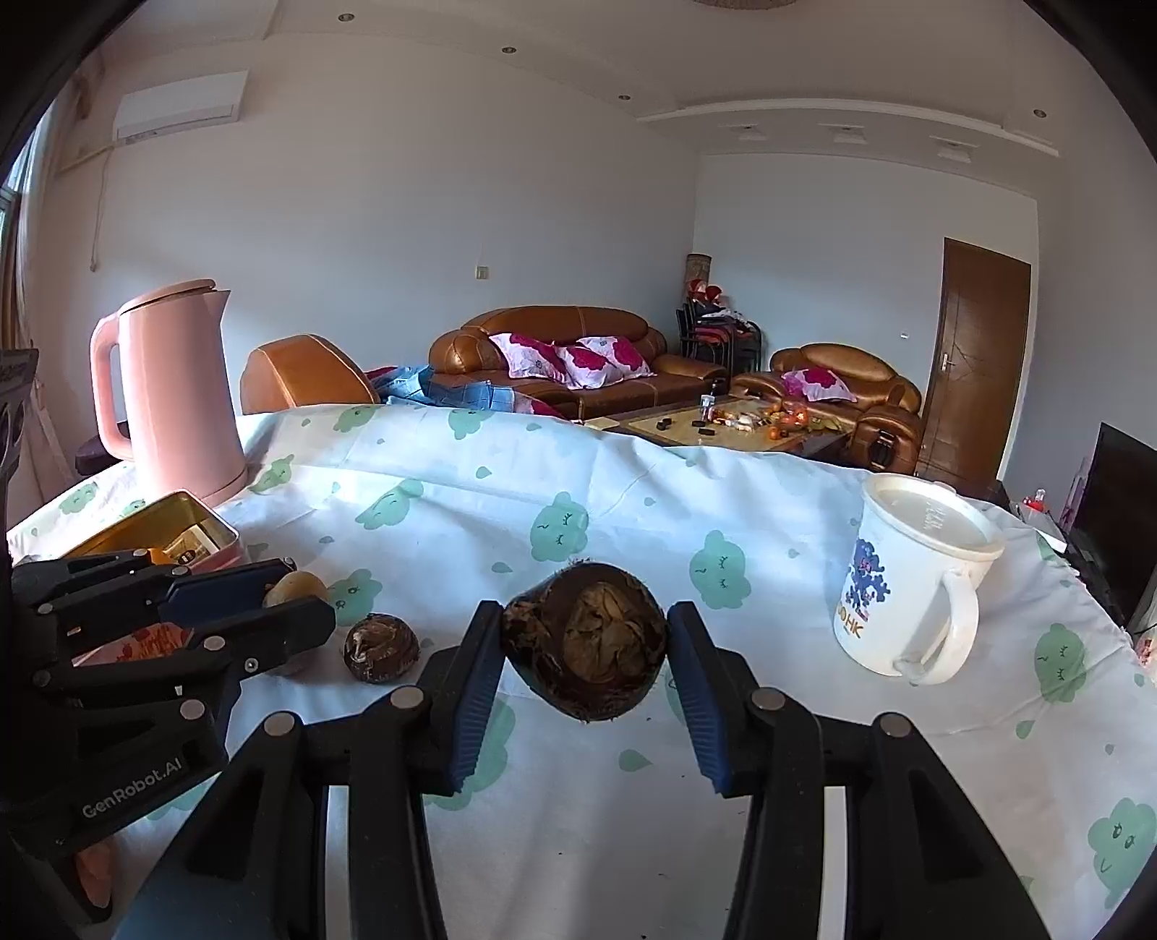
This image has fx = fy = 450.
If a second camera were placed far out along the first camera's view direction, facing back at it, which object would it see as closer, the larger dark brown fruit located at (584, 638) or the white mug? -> the white mug
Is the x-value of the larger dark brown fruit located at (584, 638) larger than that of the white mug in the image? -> no
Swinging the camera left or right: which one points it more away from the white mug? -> left
